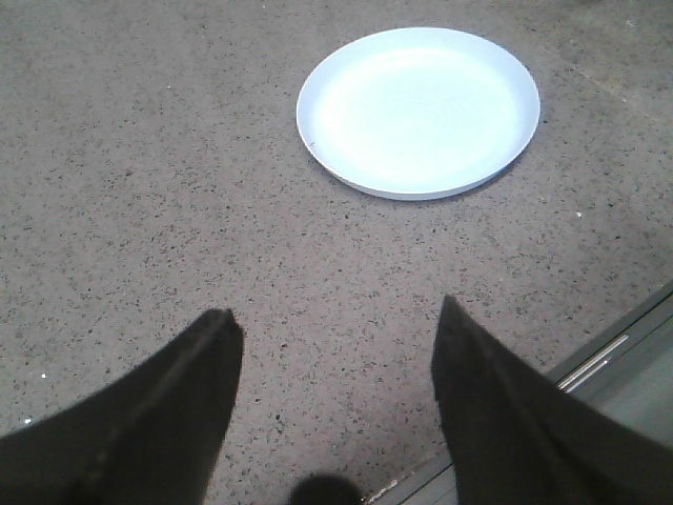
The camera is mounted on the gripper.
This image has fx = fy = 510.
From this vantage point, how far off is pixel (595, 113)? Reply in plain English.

Around 39.6 cm.

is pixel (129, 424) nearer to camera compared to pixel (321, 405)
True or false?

true

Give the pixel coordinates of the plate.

(420, 110)

